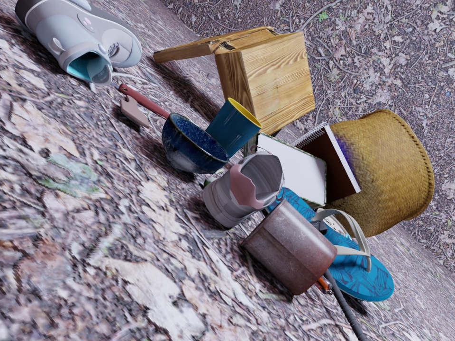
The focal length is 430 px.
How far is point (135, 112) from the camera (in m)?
0.705
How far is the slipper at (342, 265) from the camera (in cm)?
78.5
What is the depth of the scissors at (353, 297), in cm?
83.9
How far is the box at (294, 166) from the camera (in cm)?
91.8
